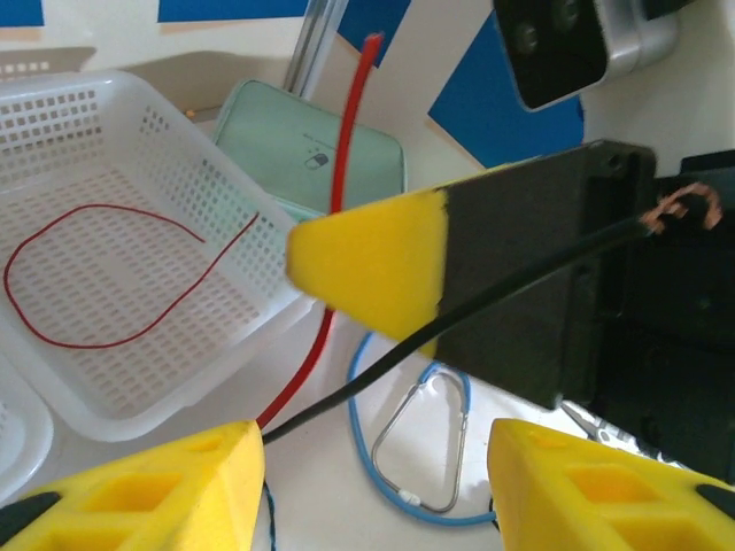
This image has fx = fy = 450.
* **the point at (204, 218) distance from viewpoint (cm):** 52.0
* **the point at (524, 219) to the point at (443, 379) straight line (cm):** 50.3
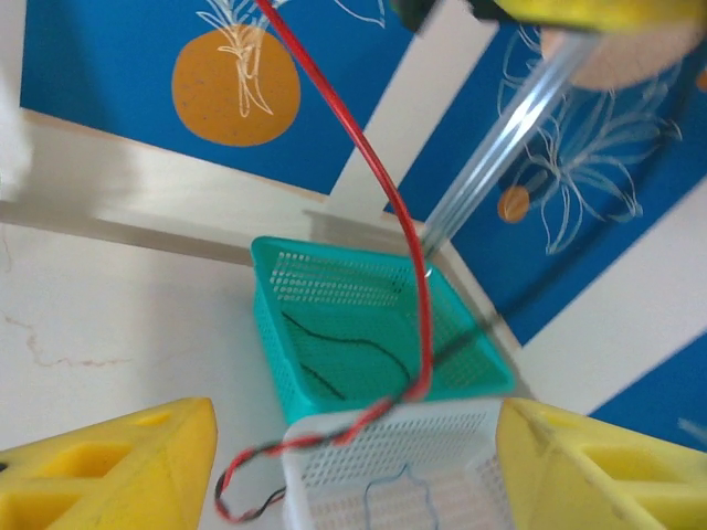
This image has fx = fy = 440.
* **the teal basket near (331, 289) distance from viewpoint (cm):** 68.0
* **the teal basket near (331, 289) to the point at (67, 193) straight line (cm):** 39.0
